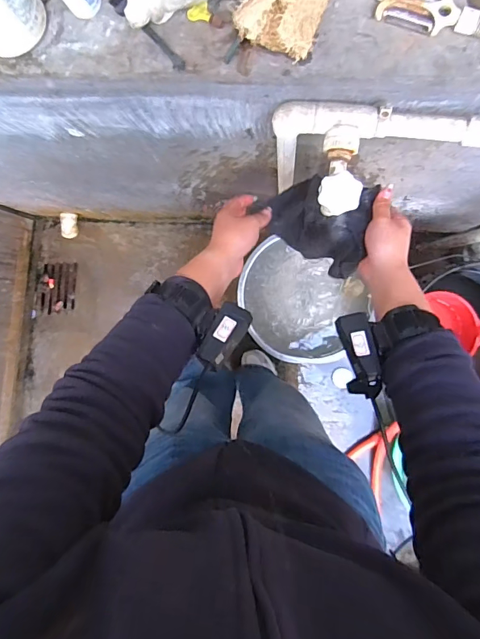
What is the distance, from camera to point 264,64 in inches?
16.34

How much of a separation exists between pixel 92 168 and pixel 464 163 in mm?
685

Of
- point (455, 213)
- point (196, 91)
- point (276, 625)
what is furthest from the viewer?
point (455, 213)

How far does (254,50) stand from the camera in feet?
1.365

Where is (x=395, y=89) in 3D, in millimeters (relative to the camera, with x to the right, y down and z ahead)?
(168, -248, 437)

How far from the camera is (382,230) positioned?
0.527 metres

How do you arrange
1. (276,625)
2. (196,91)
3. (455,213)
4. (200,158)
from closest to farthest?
(276,625)
(196,91)
(200,158)
(455,213)

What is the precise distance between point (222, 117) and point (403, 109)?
219 millimetres

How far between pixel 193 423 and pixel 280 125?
1.627ft

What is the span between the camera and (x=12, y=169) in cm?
84.6

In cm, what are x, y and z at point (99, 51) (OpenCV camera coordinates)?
(-15.5, -29.4, 42.9)

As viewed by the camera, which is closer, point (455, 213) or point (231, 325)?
point (231, 325)

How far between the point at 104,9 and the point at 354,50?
0.273m

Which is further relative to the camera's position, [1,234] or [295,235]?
[1,234]

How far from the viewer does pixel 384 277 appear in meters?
0.492

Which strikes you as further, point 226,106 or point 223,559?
point 226,106

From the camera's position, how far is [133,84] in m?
0.448

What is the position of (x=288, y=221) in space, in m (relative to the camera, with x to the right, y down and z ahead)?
(0.073, -0.152, 0.635)

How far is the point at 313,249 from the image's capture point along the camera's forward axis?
630 millimetres

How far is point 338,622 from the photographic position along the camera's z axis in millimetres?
229

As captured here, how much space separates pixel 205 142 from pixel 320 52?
10.06 inches

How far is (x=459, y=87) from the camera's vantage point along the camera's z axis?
1.389 feet

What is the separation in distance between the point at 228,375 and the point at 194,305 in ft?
2.944
